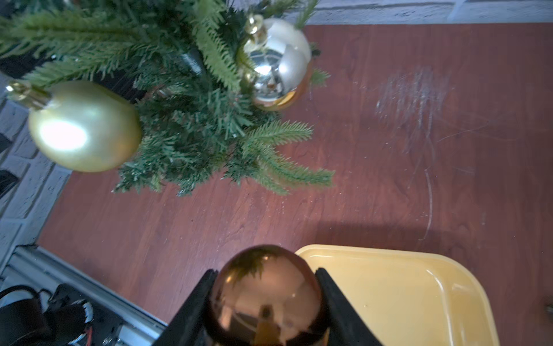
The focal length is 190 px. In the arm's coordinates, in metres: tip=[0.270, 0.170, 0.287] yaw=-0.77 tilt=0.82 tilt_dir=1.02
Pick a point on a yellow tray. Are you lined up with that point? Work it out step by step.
Yellow tray: pixel (389, 293)
Spot straight below the gripper: (268, 280)
Gap right in the picture ≈ 0.131 m
Gap up in the picture ≈ -0.053 m
Picture right, in the arm's axes = (cos(yaw), sin(yaw)) = (cos(-0.77), sin(-0.77)) = (0.718, -0.696)
Picture up, in the arm's axes = (-sin(yaw), cos(yaw)) = (0.696, 0.718)
Move = gap right · picture right + gap up · picture up = 0.131 · (0.718, -0.696) + (-0.053) · (0.696, 0.718) = (0.057, -0.129) m
New position = tip + move = (0.270, 0.170) + (0.057, -0.129) = (0.327, 0.041) m
Distance to move = √(0.057² + (-0.129)²) = 0.141 m
Lined up (within 0.02 m)? 0.141 ≥ 0.02, so no
